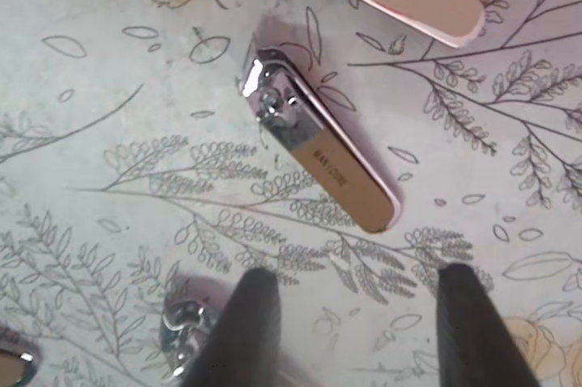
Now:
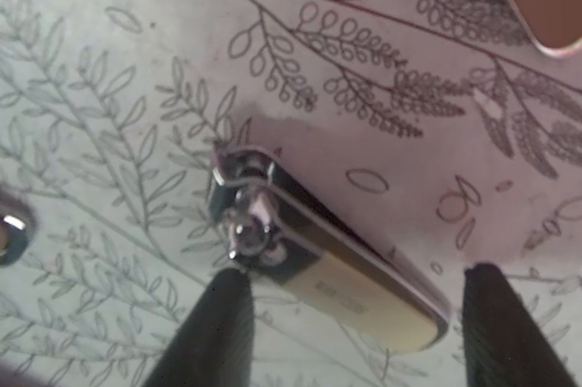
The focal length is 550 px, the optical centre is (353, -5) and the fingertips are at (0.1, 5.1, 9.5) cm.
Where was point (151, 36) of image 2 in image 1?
[126, 234]
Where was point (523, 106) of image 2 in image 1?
[361, 261]
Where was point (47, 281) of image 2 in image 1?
out of view
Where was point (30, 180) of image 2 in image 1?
[40, 328]
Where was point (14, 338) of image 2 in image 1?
out of view
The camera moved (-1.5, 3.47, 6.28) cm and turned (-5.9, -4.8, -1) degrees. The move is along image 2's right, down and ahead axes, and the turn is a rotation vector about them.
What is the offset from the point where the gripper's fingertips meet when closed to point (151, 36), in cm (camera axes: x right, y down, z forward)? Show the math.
In image 1: (126, 234)
Lens distortion: small, but non-square pixels can throw off triangulation
Depth by eye ≈ 8.5 cm
Right of the camera = (x − centre x) × depth ÷ focal length = (151 − 353) × 8.5 ÷ 550 = -3.1 cm
Down from the camera = (y − centre y) × depth ÷ focal length = (36 − (-5)) × 8.5 ÷ 550 = 0.6 cm
Offset = (right, down, depth) − fingertips = (-3.1, 0.6, 8.5) − (0.1, 5.1, 9.5) = (-3.2, -4.5, -1.0) cm
Between the fingers? no
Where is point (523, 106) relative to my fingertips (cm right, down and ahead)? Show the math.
In image 1: (361, 261)
Lens distortion: small
Corrected for the turn = (361, 261) rotated by (5.9, 4.8, 1) degrees = (402, 196)
Shift in x = 402 − 523 = -121 px
Pixels from centre = 402 − 353 = 49 px
Depth = (focal length × move right − pixels from centre × move ahead) ÷ shift = (550 × (-1.5) − 49 × 6.28) ÷ (-121) = (-825 − 307.72) ÷ (-121) = -1132.72 ÷ (-121) = 9.4 cm
Right of the camera = (x − centre x) × depth ÷ focal length = (523 − 353) × 9.4 ÷ 550 = 2.9 cm
Down from the camera = (y − centre y) × depth ÷ focal length = (106 − (-5)) × 9.4 ÷ 550 = 1.9 cm
Offset = (right, down, depth) − fingertips = (2.9, 1.9, 9.4) − (0.1, 5.1, 9.5) = (2.8, -3.2, -0.1) cm
Between the fingers? no
